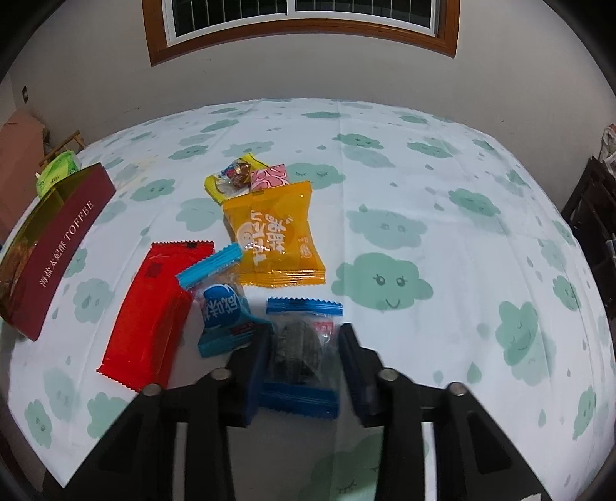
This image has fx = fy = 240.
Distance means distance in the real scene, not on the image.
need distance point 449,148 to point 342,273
31.2 cm.
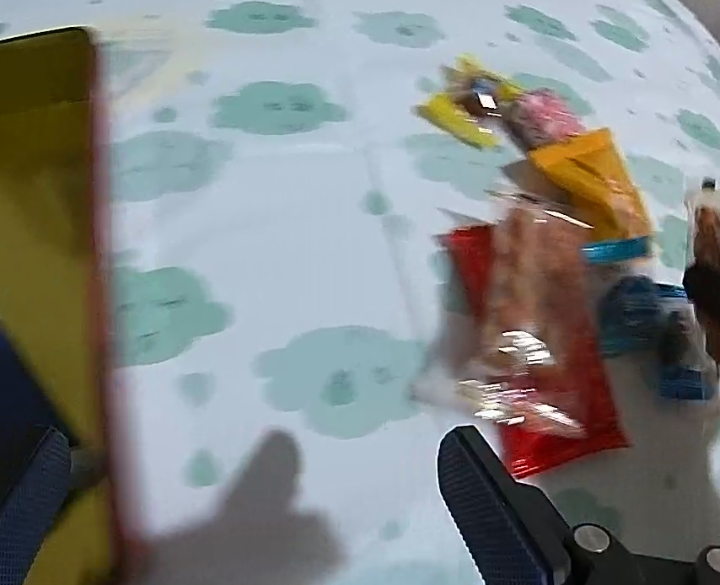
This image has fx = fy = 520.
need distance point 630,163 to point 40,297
34.8 cm.
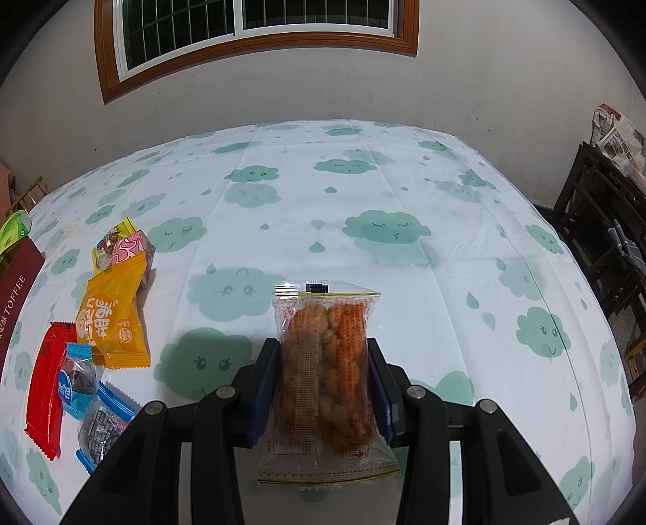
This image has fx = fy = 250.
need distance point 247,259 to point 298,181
11.8 cm.
